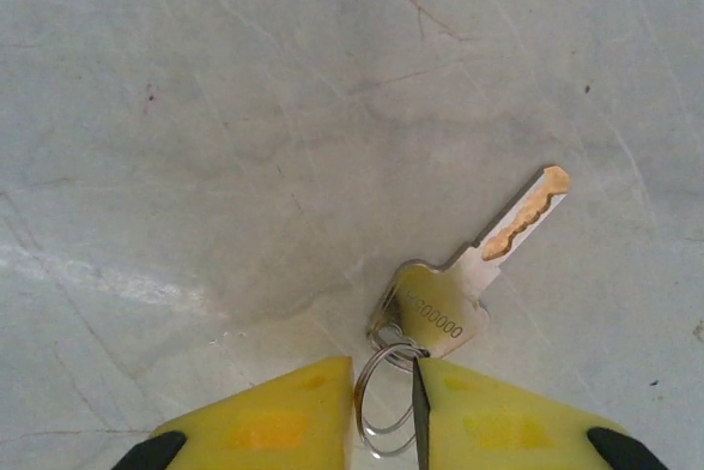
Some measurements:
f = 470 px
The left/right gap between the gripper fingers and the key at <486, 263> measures 21 mm right.
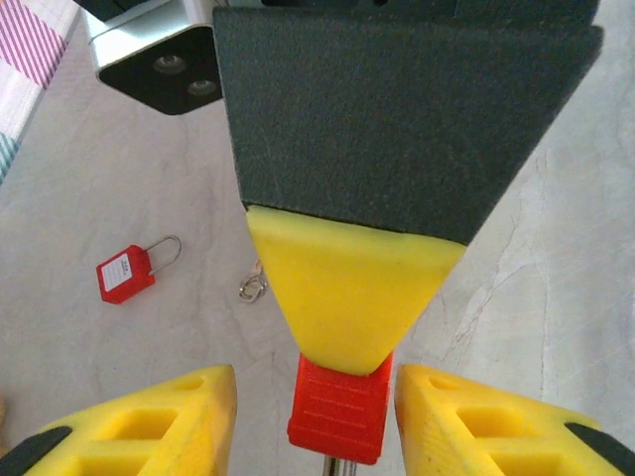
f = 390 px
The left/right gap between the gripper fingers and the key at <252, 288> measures 51 mm left.
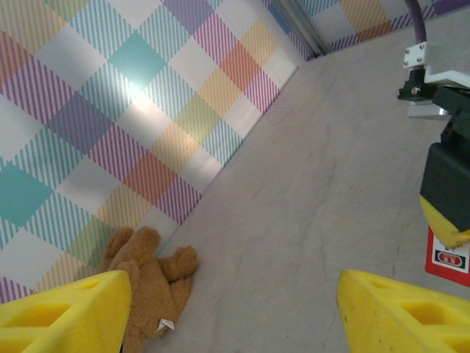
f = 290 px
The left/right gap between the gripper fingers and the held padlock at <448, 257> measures 153 mm right.
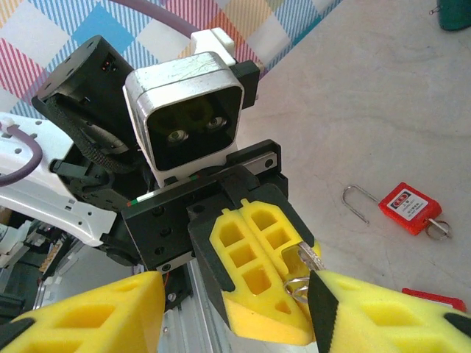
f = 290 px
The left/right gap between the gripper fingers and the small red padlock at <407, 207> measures 183 mm right.
